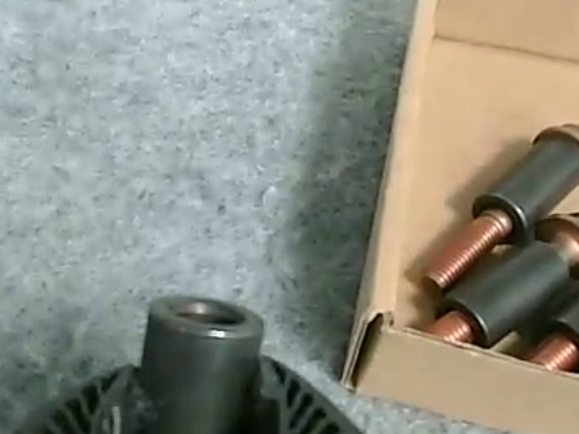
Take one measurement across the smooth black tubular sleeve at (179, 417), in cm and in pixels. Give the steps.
True size ≈ 1.9 cm
Opposite edges: (126, 407), (239, 429)
Apparent size = √((239 − 126)² + (429 − 407)²) = 115 px
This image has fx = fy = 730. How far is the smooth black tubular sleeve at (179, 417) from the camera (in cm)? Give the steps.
Depth = focal length × true size ÷ apparent size = 730 × 1.9 ÷ 115 = 12.1 cm
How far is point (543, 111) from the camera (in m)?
0.255
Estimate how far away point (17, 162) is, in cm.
23.2
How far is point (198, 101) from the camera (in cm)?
25.2
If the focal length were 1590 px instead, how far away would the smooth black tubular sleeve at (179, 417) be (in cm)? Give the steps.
Depth = focal length × true size ÷ apparent size = 1590 × 1.9 ÷ 115 = 26.3 cm
